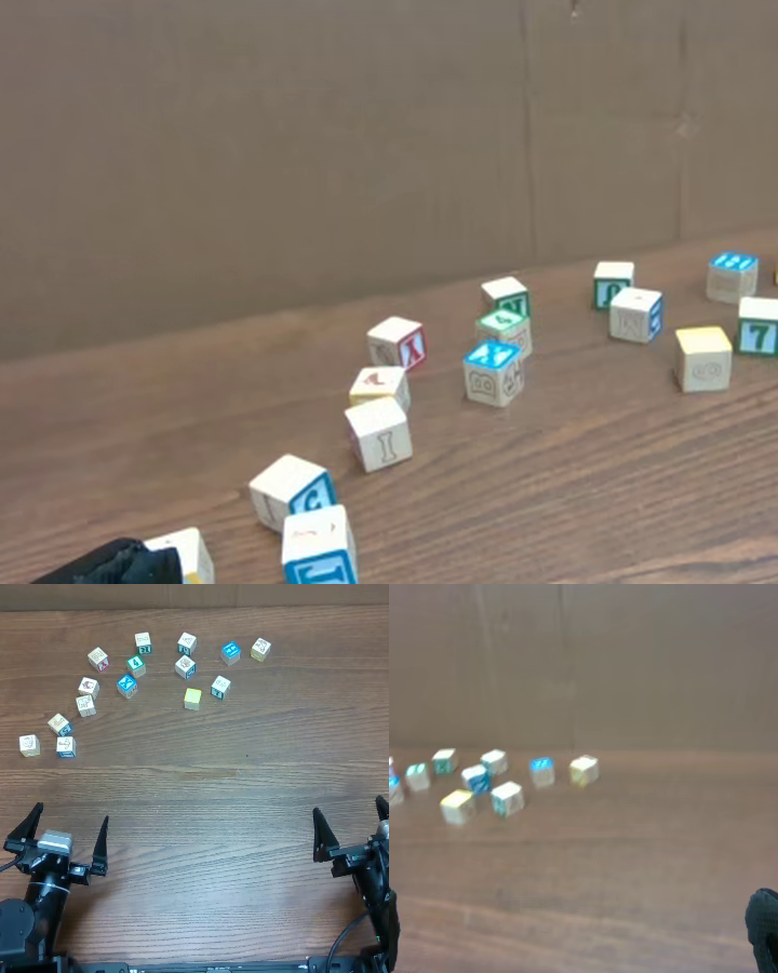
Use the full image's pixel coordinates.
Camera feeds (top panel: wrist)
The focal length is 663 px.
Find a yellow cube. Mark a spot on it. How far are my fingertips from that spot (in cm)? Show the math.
Where the fingertips would meet: pixel (473, 579), depth: about 9.5 cm
Yellow cube: pixel (704, 359), depth: about 42.0 cm
Forward = object depth - fingertip depth = 42.0 - 9.5 = 32.5 cm
Right of the fingertips: about 14.4 cm
Down from the fingertips: about -2.5 cm
Total distance = sqrt(forward^2 + right^2 + down^2) = sqrt(32.5^2 + 14.4^2 + (-2.5)^2) = 35.6 cm
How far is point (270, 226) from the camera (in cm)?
59.7
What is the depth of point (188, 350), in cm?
56.4
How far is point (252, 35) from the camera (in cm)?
52.7
